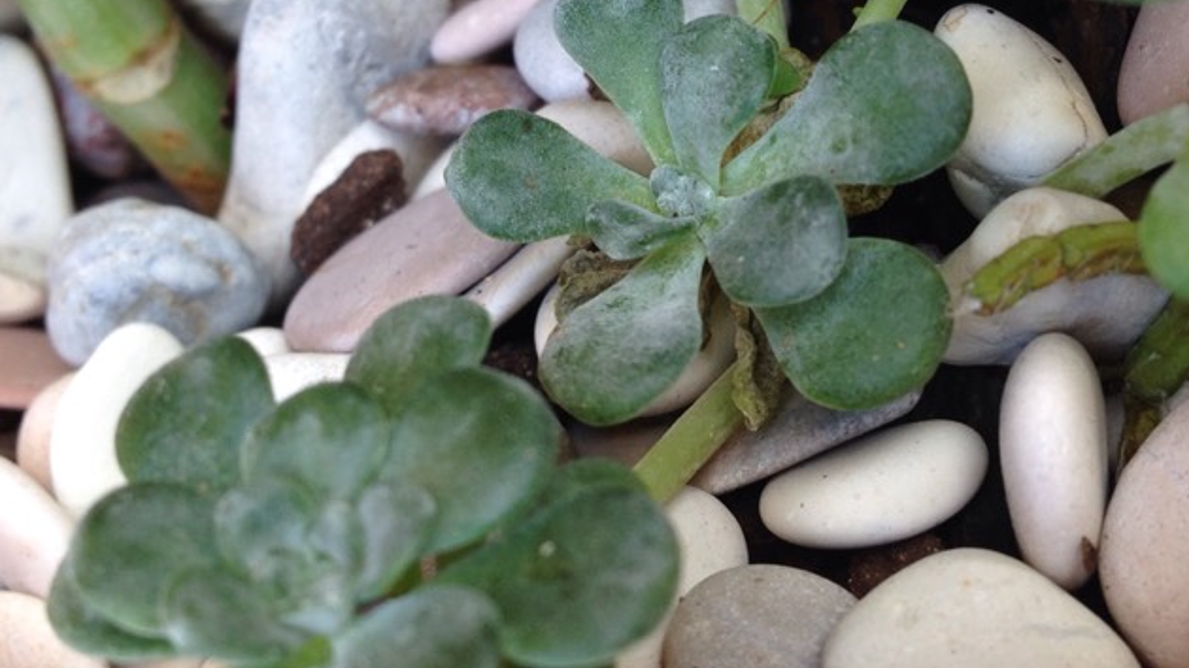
Measured along its longest side, the gray pebble at [150, 276] is about 27 mm.
The camera sees the speckled stone at [755, 661] at a depth of 239 mm.
The width across the gray pebble at [150, 276] works out to 15 mm.
Of the gray pebble at [150, 276] and the sedum spurium plant at [361, 587], the shallower in depth is the sedum spurium plant.
